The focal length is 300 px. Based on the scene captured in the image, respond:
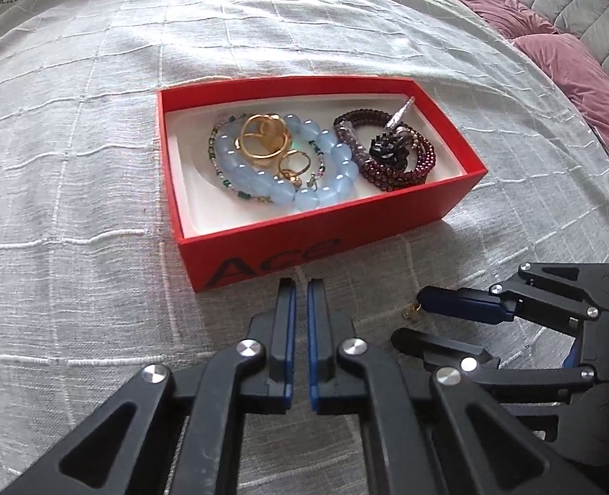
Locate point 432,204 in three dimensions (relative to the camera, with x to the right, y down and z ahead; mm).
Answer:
(75, -24, 164)

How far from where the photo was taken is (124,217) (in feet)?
0.500

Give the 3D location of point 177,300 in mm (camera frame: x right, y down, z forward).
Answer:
(-63, 28, 143)

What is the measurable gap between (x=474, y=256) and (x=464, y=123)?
0.550ft

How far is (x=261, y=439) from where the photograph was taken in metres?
0.124

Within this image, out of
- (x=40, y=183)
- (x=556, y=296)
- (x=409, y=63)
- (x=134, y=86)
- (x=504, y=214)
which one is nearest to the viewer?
(x=556, y=296)

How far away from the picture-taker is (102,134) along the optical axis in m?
0.173

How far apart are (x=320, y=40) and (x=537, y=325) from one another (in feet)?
1.180

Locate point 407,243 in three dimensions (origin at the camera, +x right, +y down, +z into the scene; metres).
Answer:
(0.066, -0.002, 0.188)

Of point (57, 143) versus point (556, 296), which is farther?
point (57, 143)

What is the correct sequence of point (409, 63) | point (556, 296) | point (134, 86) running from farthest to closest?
point (409, 63)
point (134, 86)
point (556, 296)

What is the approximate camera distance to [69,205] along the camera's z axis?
0.478 ft

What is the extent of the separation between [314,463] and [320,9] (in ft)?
1.535

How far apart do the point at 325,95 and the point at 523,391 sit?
0.193 m

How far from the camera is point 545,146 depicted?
0.320 m

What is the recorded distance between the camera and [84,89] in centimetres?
18.6

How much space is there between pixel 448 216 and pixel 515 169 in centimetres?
14.9

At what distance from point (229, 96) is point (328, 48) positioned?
203 millimetres

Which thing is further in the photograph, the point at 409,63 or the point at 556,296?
the point at 409,63

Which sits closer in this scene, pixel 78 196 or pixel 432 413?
pixel 432 413

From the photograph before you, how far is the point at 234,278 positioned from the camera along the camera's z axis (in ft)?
0.485

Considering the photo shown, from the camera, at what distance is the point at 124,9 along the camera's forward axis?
25.6cm

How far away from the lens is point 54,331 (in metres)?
0.116
